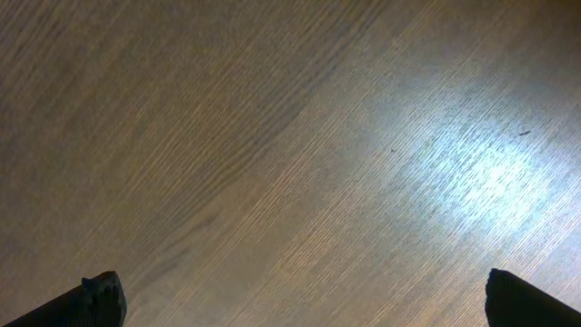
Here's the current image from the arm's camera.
Input: Give me the range from the camera to the spot at (6, 30). Tell me briefly.
Output: Roughly 25.4 cm from the viewpoint.
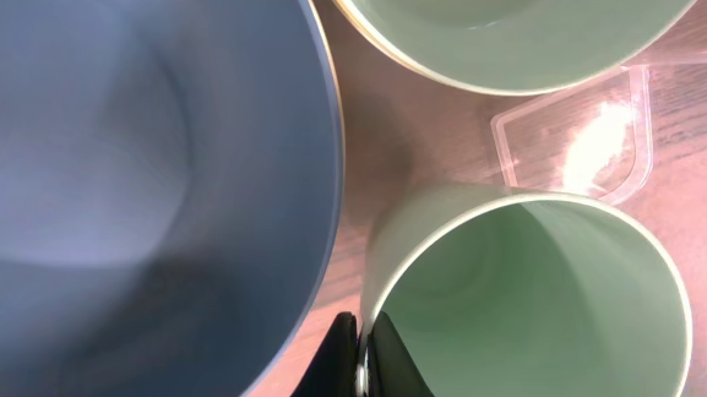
Input: Give me the range from the camera to the spot at (485, 327). Tell me briefly.
Output: Roughly 17.6 cm from the viewpoint.
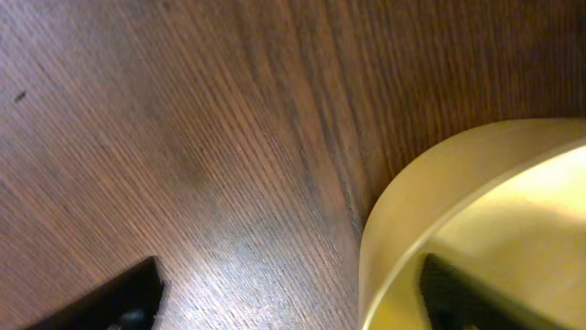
Input: Give me the range from the camera to the spot at (463, 68). Tell me briefly.
Output: Roughly 9.8 cm from the viewpoint.
